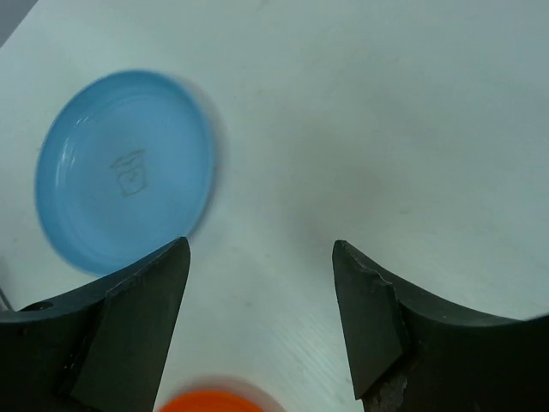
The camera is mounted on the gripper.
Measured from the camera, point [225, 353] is 0.285 m away.
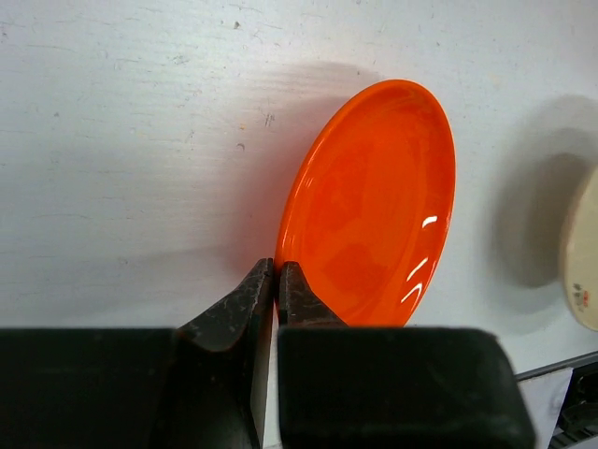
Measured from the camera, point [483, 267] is 0.273 m away.
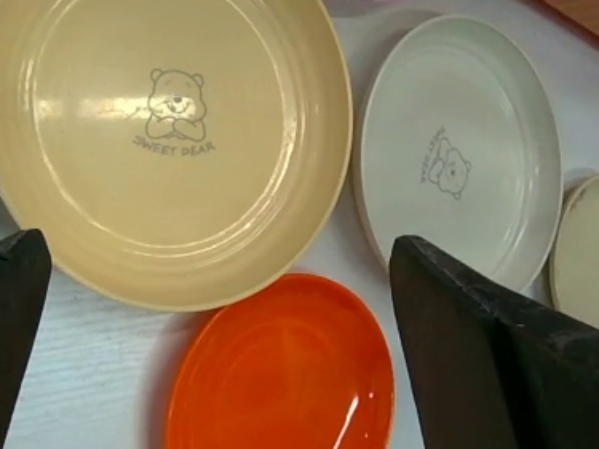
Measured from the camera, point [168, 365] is 0.321 m away.
